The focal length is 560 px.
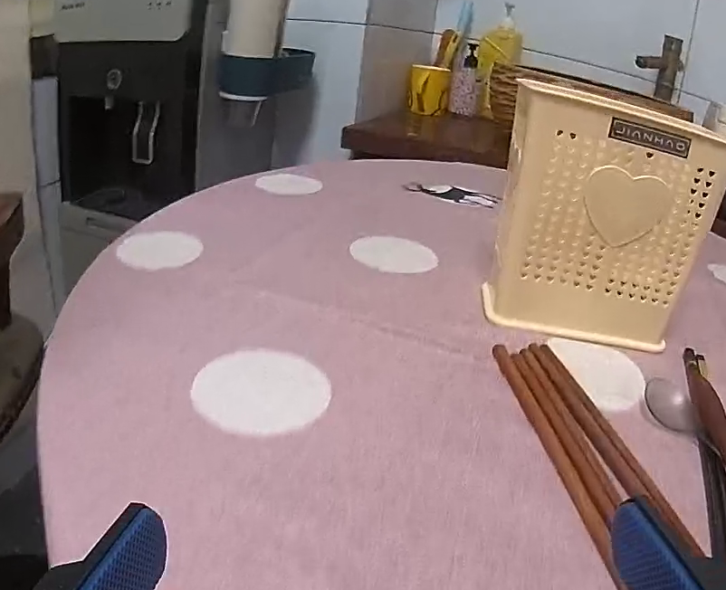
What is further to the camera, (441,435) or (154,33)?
(154,33)

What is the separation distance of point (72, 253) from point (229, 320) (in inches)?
31.54

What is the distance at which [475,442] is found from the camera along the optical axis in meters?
0.252

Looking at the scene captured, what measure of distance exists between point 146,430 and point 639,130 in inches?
11.98

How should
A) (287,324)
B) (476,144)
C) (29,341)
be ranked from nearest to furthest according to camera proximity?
(287,324) < (29,341) < (476,144)

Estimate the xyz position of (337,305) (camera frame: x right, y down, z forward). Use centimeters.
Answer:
(-1.6, 0.7, 35.4)

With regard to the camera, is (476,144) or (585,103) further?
(476,144)

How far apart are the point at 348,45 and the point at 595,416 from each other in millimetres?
839

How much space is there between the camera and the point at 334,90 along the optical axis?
3.158ft

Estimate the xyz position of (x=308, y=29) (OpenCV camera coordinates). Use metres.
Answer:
(-0.103, -0.487, 0.932)

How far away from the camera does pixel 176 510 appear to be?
0.197 meters

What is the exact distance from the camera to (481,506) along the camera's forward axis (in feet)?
0.707

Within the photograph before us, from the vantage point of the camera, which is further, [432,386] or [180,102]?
[180,102]

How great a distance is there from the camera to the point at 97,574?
0.252 feet

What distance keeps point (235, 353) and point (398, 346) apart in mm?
93

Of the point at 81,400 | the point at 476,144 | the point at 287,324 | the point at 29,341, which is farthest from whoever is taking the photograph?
the point at 476,144

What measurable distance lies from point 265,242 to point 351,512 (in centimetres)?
27.1

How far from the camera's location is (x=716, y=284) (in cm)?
47.9

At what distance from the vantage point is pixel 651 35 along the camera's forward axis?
1.024 metres

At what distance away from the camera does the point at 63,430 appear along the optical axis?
22.8 centimetres

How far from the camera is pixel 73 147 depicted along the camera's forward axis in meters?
0.875

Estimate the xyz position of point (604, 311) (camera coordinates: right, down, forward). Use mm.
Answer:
(158, 9, 340)
